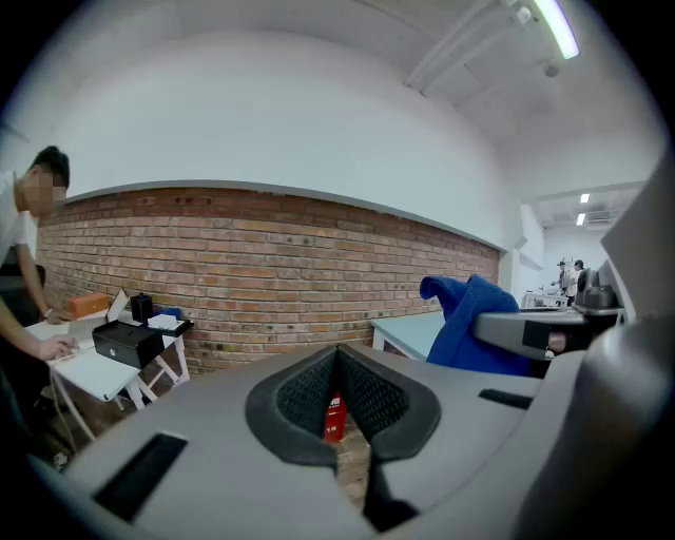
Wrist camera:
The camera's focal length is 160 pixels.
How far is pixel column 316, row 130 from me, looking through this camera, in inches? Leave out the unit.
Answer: 25
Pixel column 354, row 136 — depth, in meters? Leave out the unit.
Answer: 0.71
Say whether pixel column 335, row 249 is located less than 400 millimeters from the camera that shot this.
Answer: no
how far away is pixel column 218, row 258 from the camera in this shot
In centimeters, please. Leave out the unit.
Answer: 69
